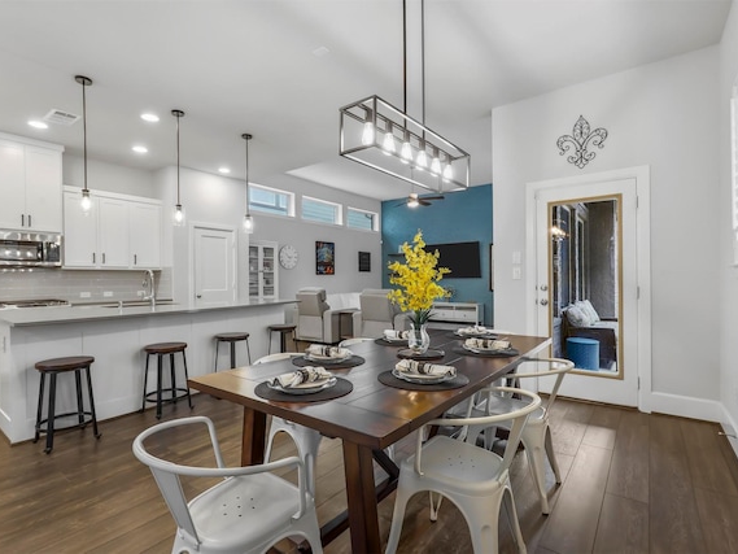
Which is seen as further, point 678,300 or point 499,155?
point 499,155

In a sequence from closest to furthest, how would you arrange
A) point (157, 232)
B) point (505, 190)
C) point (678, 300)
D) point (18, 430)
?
1. point (18, 430)
2. point (678, 300)
3. point (505, 190)
4. point (157, 232)

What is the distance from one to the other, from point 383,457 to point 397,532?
65 centimetres

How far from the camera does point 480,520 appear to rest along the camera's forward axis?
1427 millimetres

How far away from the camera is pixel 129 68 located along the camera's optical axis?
10.4ft

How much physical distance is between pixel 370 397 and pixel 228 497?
2.01 ft

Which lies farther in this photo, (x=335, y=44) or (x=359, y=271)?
(x=359, y=271)

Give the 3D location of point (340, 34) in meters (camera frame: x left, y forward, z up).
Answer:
(0.22, 2.88, 1.80)

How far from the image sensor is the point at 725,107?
2957 mm

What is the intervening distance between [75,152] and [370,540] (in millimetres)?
6190

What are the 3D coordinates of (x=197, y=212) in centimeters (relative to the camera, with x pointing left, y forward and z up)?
(275, 613, 104)

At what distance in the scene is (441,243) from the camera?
30.5 ft

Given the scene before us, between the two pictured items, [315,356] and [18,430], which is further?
[18,430]

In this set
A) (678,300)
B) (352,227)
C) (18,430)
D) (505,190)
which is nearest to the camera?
(18,430)

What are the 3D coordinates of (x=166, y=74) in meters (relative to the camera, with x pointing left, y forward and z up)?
(1.76, 3.32, 1.76)

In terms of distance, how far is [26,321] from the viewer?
2776 millimetres

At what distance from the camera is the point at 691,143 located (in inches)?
129

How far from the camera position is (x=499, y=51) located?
124 inches

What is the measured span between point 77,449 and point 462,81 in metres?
4.32

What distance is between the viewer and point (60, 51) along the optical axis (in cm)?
291

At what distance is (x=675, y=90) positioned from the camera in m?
3.33

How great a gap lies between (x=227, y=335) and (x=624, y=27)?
4311mm

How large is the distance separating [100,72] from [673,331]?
5.31 meters
